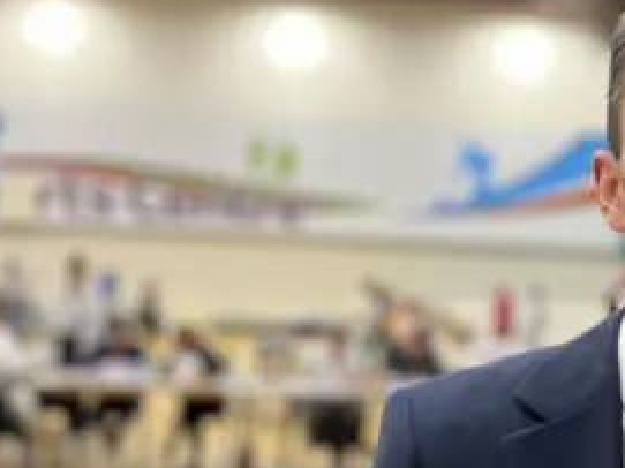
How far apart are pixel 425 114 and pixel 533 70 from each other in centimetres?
160

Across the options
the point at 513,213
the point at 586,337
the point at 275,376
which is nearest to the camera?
the point at 586,337

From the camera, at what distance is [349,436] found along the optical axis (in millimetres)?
9703

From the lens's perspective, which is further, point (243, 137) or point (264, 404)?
point (243, 137)

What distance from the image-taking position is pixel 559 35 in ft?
43.9

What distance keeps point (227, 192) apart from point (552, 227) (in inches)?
156

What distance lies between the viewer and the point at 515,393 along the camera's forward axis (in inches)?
48.3

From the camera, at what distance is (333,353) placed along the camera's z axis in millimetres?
10165

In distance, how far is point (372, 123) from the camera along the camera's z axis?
15.3 meters

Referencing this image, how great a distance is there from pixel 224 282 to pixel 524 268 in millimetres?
3679

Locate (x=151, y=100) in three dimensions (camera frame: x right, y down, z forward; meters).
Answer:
(-1.93, -1.61, 15.44)

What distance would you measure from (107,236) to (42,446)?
15.5ft

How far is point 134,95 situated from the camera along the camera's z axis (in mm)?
15443

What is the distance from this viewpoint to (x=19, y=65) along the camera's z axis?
50.7 ft

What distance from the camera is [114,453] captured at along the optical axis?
10232mm

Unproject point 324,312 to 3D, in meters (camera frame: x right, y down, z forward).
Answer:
(0.15, 0.95, 15.19)

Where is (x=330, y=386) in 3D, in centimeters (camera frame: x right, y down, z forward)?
(14, 114, 939)

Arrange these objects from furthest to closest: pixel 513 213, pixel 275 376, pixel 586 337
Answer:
pixel 513 213
pixel 275 376
pixel 586 337

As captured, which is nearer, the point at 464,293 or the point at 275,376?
the point at 275,376

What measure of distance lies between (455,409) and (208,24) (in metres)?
14.7

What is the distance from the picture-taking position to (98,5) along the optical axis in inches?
611

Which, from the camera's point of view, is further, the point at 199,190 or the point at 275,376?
the point at 199,190

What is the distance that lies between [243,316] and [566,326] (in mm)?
12892
